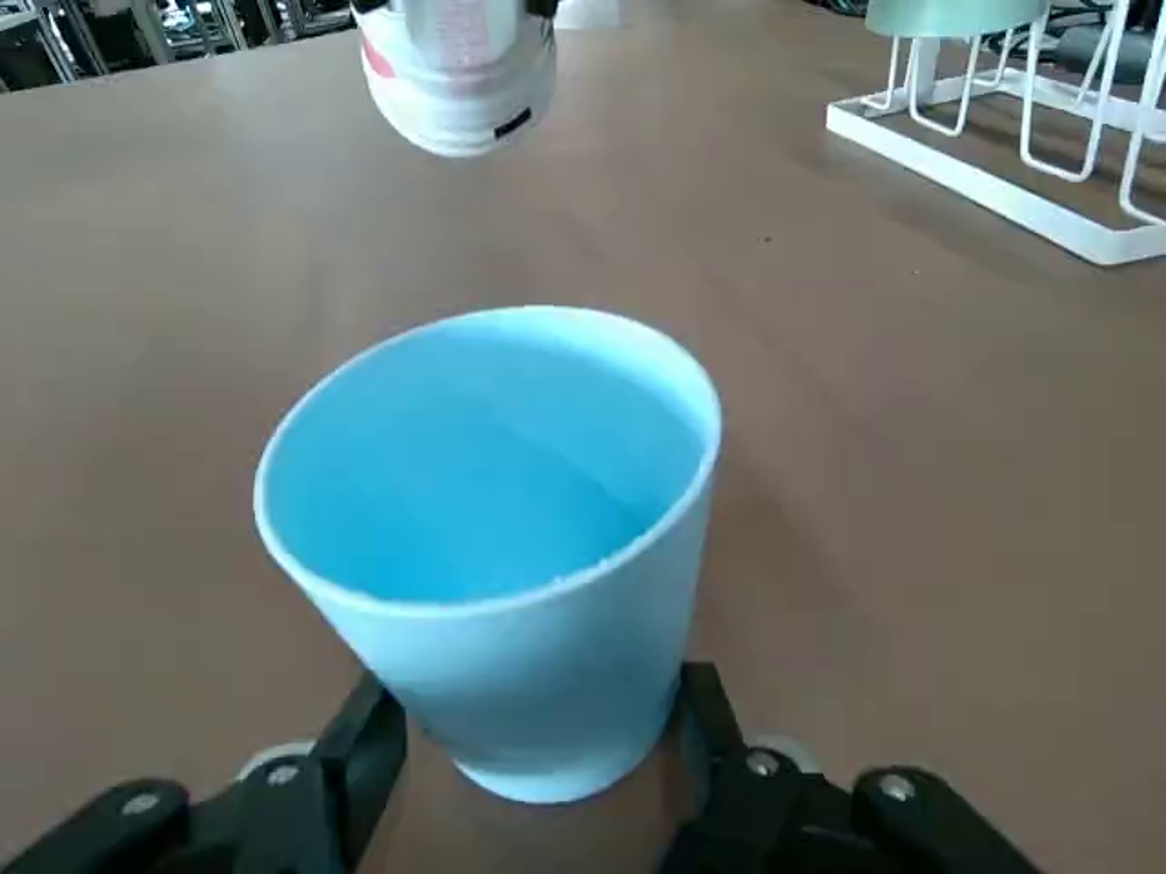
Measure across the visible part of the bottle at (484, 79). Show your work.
True size ~ 6.3 cm
Edges: (367, 79), (554, 79)
Size in pixels = 554 - 367 = 187 px
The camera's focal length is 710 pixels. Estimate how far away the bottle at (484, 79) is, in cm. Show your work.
Depth = focal length * true size / size in pixels = 710 * 6.3 / 187 = 23.9 cm
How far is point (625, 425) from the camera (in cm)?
14.5
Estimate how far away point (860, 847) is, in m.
0.094
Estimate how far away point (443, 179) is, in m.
0.471
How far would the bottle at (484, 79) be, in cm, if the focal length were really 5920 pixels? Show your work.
Depth = focal length * true size / size in pixels = 5920 * 6.3 / 187 = 199.4 cm
